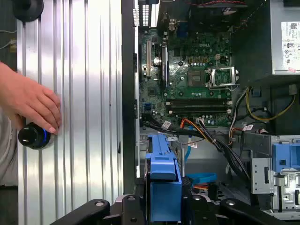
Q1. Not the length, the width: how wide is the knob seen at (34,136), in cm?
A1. 6.6 cm.

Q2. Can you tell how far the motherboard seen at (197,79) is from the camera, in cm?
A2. 45.7 cm.

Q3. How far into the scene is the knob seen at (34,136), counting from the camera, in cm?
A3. 41.6 cm.

